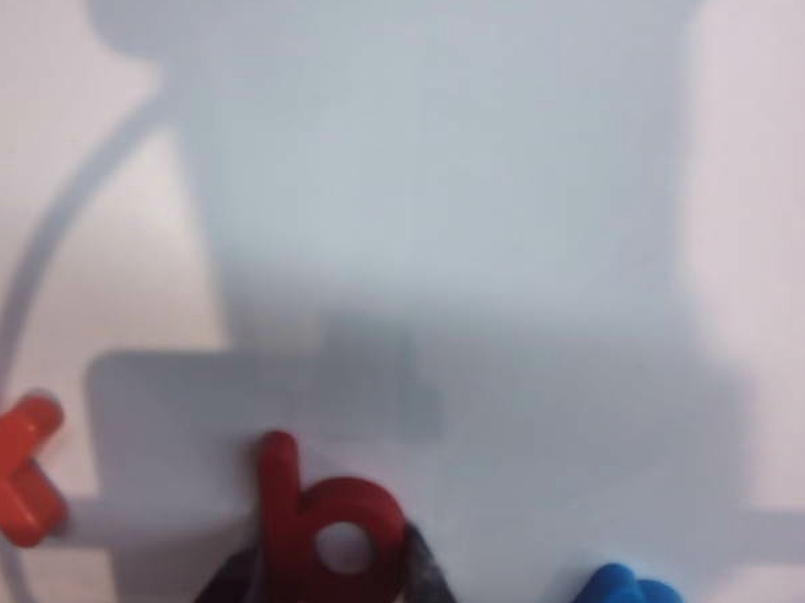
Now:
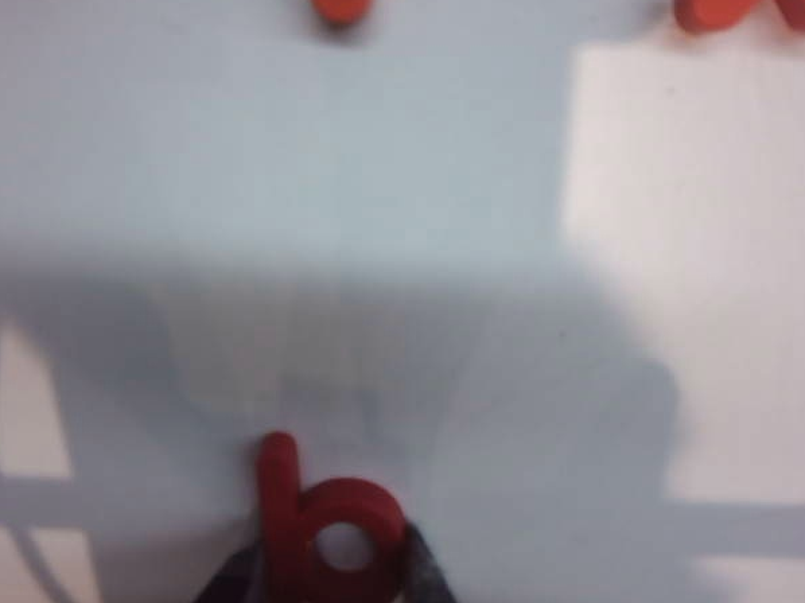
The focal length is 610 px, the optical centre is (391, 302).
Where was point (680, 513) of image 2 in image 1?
out of view
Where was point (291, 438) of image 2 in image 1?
moved
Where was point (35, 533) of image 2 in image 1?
out of view
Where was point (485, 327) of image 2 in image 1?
out of view
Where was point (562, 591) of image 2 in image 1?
out of view
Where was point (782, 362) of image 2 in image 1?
out of view
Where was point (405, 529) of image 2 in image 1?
on the gripper
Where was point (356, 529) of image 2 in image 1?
moved
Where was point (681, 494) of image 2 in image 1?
out of view
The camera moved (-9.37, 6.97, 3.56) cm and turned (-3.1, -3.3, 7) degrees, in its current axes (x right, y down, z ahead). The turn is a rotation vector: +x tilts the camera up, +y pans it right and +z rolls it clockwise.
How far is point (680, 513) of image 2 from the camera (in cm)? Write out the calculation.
In image 1: out of view, so can't triangulate
Depth by eye ≈ 9.7 cm
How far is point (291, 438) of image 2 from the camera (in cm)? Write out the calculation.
In image 1: it moved, so can't triangulate
Depth by eye ≈ 9.3 cm
